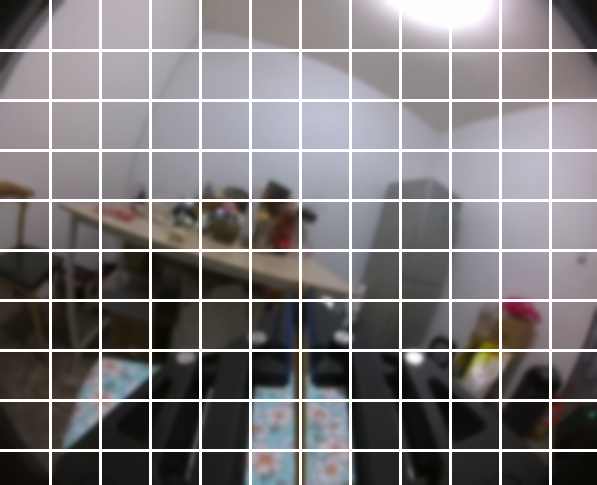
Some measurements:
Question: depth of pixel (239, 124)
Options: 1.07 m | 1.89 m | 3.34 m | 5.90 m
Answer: 1.89 m

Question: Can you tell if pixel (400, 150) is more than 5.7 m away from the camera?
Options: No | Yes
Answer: No

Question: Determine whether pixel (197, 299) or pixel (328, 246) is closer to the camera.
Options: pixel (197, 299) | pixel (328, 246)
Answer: pixel (197, 299)

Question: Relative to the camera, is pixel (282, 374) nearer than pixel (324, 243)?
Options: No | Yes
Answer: Yes

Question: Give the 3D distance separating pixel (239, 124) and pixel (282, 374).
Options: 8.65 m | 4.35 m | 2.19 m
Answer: 2.19 m

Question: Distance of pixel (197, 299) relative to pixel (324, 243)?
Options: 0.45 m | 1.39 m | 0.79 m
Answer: 1.39 m

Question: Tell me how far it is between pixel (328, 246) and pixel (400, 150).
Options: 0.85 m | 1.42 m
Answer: 1.42 m

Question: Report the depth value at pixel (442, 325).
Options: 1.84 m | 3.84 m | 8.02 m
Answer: 1.84 m

